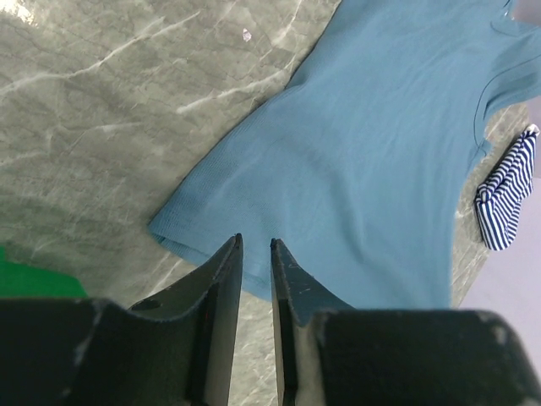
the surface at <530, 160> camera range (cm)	58
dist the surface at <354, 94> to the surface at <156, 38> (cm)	18
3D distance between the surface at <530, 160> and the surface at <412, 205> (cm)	32
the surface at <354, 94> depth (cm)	29
